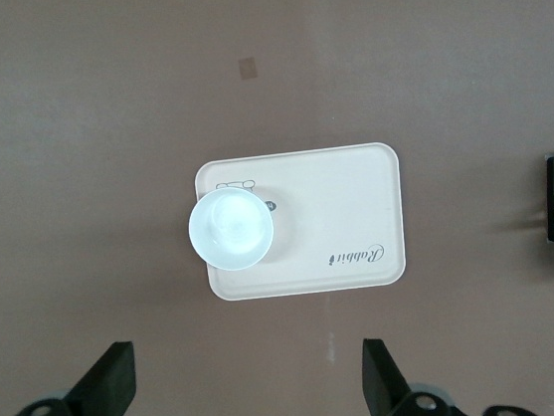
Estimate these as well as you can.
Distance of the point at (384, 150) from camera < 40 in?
yes

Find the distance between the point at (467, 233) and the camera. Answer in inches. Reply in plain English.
The distance from the camera to the point at (467, 233) is 23.4 in.

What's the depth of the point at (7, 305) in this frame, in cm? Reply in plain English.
The point at (7, 305) sits 62.2 cm from the camera.

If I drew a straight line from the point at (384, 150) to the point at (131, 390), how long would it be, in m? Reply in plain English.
As the crow flies, the point at (384, 150) to the point at (131, 390) is 0.500 m.

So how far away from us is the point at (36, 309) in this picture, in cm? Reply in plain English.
The camera is separated from the point at (36, 309) by 62.2 cm.

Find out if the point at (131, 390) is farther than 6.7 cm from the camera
yes

